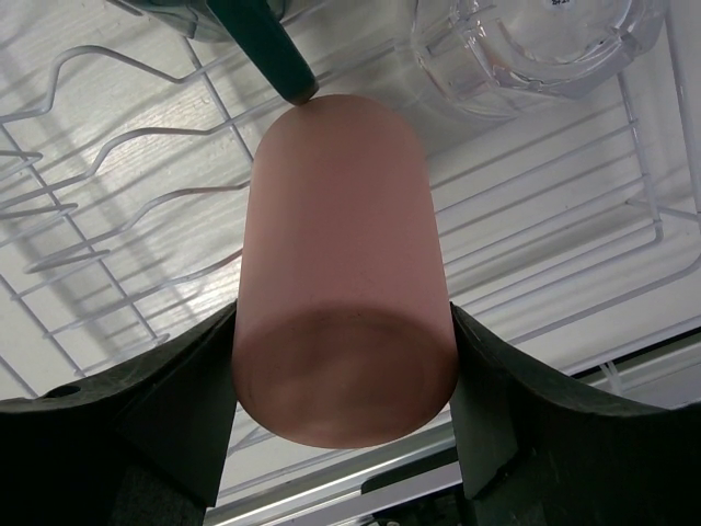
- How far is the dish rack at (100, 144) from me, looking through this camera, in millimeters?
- Roughly 245 millimeters
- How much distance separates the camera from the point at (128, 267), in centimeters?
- Roughly 27.4 centimeters
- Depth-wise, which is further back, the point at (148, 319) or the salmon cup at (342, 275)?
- The point at (148, 319)
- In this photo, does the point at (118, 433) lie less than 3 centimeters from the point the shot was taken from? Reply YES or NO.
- NO
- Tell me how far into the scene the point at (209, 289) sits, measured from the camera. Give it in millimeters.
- Roughly 281 millimeters
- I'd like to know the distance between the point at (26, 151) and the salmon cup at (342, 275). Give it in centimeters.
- Roughly 24.4 centimeters
